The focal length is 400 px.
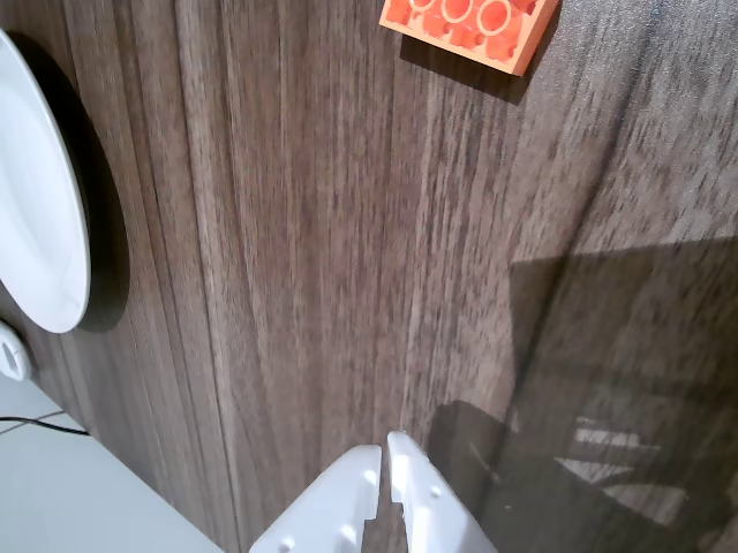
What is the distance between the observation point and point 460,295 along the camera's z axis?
0.403ft

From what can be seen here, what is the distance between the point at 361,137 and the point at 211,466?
23.5 centimetres

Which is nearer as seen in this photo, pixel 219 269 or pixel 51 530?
pixel 219 269

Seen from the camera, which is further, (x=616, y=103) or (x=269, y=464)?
(x=269, y=464)

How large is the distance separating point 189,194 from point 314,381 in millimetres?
105

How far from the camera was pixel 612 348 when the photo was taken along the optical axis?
103mm

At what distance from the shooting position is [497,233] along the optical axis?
111mm

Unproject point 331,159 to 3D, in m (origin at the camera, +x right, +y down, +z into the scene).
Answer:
(-0.002, -0.048, 0.135)

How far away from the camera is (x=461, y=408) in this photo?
0.446 feet

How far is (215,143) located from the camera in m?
0.167

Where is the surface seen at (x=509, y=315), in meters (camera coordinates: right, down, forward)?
(0.050, 0.004, 0.116)

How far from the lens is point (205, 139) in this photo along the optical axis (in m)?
0.169

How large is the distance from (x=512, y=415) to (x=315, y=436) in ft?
0.314

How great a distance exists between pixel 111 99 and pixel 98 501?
384 mm

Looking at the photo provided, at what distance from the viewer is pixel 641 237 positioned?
0.092 meters

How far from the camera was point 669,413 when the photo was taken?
0.326ft
